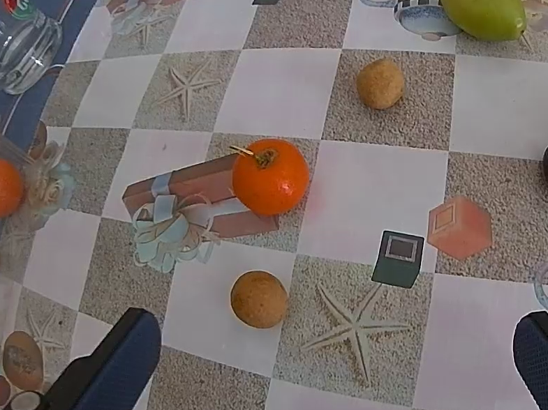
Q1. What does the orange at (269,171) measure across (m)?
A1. 0.036 metres.

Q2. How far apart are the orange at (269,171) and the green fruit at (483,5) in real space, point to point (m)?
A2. 0.138 metres.

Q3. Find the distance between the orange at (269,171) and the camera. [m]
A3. 0.190 metres.

